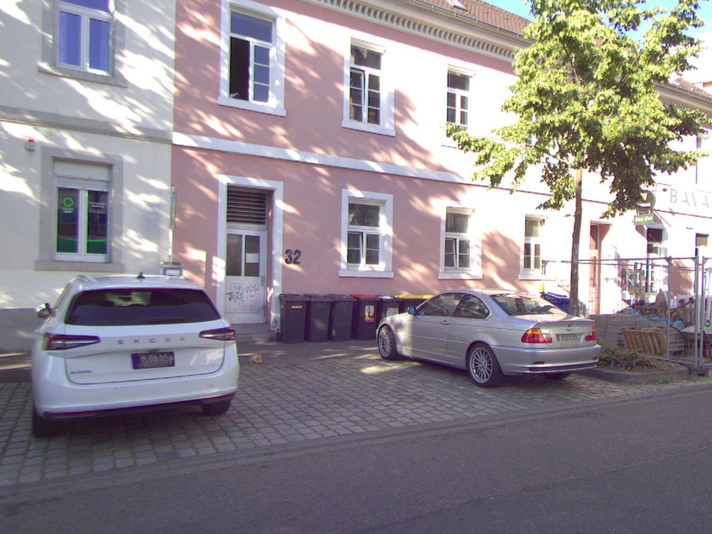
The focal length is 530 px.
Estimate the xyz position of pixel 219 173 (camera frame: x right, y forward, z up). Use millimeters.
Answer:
(-2972, 11864, 1969)

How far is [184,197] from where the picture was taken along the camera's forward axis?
11.5 metres

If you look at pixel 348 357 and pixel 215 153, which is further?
pixel 215 153

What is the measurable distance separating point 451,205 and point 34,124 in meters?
9.80

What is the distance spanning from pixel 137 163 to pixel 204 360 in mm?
7438

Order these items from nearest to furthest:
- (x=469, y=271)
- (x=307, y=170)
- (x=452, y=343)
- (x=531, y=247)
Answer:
(x=452, y=343) → (x=307, y=170) → (x=469, y=271) → (x=531, y=247)

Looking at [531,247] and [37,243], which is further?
[531,247]

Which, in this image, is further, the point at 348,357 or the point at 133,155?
the point at 133,155

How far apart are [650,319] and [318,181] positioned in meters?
8.06

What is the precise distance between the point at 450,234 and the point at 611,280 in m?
6.89

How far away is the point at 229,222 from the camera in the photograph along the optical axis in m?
12.5

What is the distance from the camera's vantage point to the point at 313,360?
30.7 ft

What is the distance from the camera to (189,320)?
4929 millimetres

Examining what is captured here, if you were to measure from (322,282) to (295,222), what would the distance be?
5.00 feet

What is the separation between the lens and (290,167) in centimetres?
1256

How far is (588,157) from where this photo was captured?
10.5m

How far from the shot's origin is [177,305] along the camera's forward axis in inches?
192

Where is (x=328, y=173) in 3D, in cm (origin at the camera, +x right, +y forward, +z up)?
(-65, 1301, 219)

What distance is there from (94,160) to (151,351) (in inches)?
297

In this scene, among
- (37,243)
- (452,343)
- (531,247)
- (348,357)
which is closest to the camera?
(452,343)

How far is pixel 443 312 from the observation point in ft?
27.5

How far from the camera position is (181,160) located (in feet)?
37.8

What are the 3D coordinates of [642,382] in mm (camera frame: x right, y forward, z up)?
(4315, 7587, -1662)
